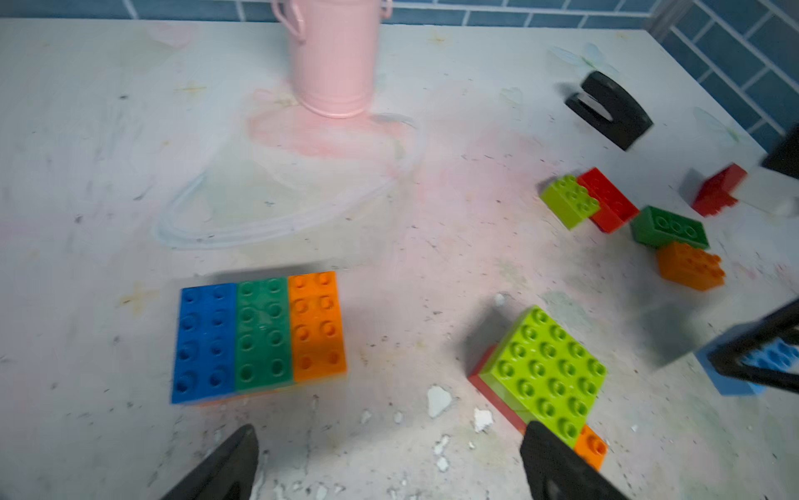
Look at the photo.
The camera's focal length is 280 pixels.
> Camera distance of the black stapler at pixel <631, 122>? (in cm)
34.9 cm.
> Estimate the orange top brick at pixel <317, 336>'s real width, not how big it looks in the image. (in cm)
3.1 cm.
> How big is the orange top brick at pixel <317, 336> along its longest side? (in cm)
6.3 cm.
